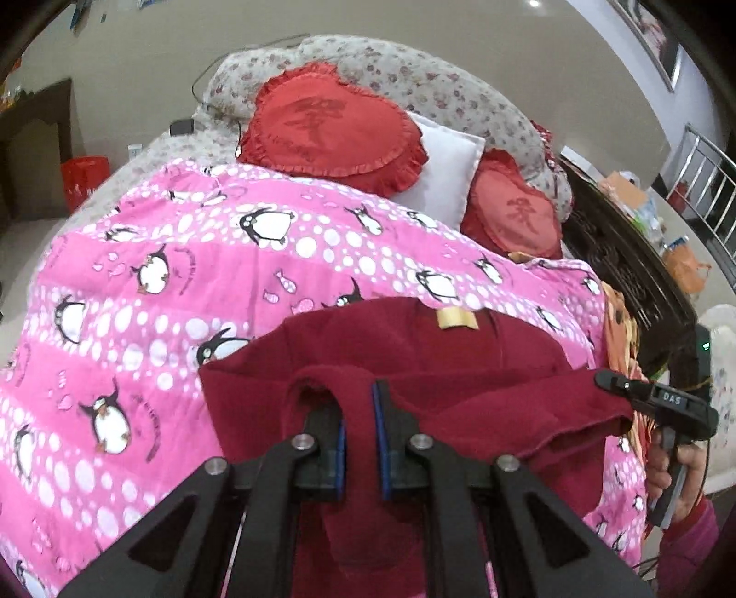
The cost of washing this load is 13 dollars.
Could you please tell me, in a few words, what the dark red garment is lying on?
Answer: On the pink bedding
Work out whether the dark red garment at column 414, row 364 or the white pillow at column 449, row 168 is the more distant one. Answer in a sentence.
Answer: The white pillow is further.
Give me the depth of the surface at column 564, row 136. I need it in millimetres. Tell me briefly.
Answer: Looks like 893 millimetres.
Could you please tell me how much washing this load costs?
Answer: 13 dollars
what depth is the surface at column 216, row 347 at
I need it in millimetres. Tell me briefly.
Answer: 192 millimetres from the camera.
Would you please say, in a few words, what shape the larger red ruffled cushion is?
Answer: Heart-shaped
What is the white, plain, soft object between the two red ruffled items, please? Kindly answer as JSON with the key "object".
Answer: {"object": "pillow"}
Could you figure out which of the small tan label at column 458, row 319 and the surface at column 592, row 259 is farther away? Answer in a sentence.
Answer: The surface at column 592, row 259 is further.
